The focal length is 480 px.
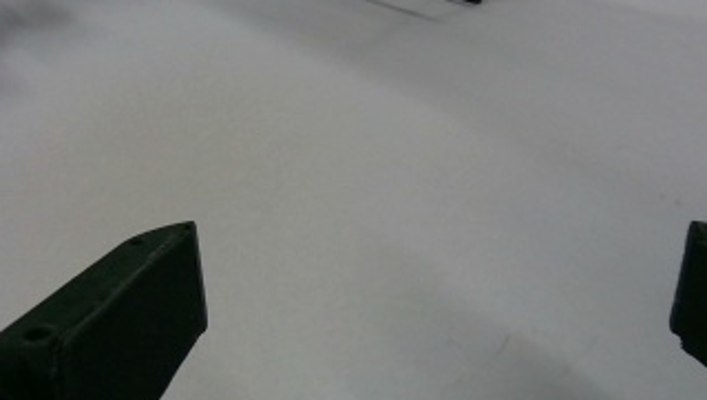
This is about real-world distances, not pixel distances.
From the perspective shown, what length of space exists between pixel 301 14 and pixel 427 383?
9.82 inches

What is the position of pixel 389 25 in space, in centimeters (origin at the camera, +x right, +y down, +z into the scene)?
(2.2, -10.1, 27.8)

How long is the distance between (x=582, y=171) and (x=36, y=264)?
0.229 meters

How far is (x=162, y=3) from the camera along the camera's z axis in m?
0.372

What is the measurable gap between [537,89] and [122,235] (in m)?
0.195

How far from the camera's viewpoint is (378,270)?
171mm

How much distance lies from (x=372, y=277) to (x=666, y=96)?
5.75 inches

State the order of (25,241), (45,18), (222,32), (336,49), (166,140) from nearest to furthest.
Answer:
(25,241)
(166,140)
(336,49)
(222,32)
(45,18)

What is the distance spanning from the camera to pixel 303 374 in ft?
0.502

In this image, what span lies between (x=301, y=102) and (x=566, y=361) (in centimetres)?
17.3

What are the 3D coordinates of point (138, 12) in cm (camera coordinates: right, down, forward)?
(-16.0, -14.0, 37.1)

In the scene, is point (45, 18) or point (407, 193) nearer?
point (407, 193)

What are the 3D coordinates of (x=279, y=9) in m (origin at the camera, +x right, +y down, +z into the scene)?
(-0.048, -0.126, 0.323)

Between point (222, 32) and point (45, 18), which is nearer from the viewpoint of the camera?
point (222, 32)

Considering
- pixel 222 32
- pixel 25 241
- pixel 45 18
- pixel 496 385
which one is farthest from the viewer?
pixel 45 18

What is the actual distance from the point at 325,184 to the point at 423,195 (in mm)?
43

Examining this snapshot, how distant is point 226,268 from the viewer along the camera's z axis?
18.9 centimetres

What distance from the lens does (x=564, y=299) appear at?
14.7 cm

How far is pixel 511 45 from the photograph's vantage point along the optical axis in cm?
24.1

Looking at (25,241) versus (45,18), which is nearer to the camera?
(25,241)

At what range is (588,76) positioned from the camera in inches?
8.33

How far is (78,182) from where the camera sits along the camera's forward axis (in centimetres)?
24.8

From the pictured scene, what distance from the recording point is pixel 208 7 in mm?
348
